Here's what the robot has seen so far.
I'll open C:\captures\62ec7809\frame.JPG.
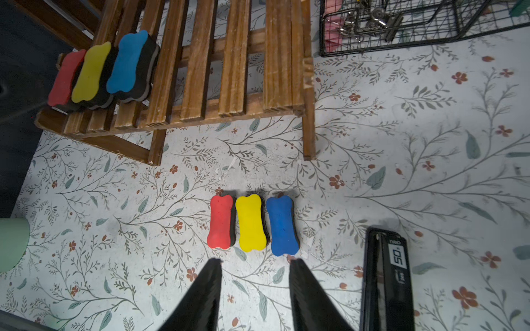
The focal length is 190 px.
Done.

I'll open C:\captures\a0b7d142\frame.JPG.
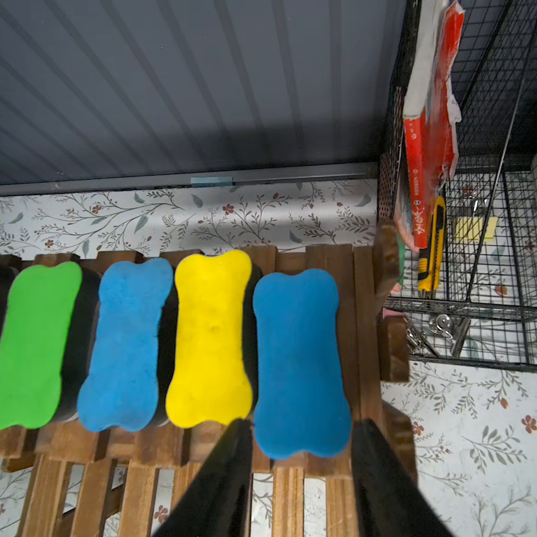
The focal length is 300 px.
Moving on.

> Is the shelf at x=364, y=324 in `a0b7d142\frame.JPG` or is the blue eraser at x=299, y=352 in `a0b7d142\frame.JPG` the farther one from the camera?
shelf
